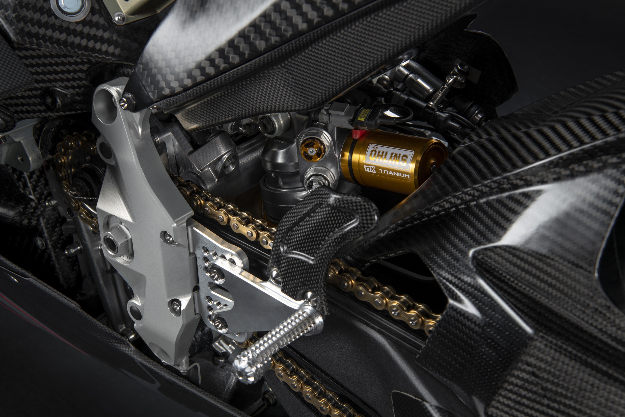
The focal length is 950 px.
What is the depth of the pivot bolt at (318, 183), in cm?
83.0
